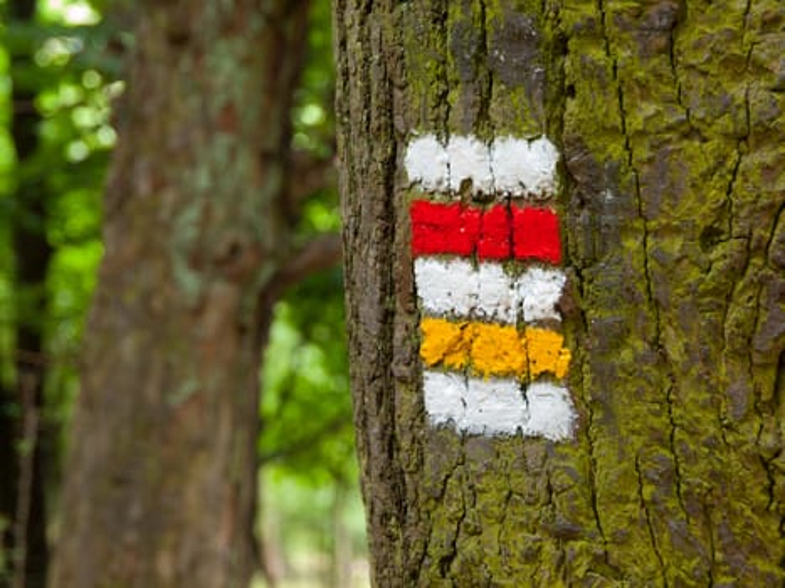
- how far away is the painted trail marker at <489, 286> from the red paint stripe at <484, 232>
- 3.1 centimeters.
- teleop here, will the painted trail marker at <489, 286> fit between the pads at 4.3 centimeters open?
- No.
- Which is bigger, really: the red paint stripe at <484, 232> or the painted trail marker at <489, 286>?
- The painted trail marker.
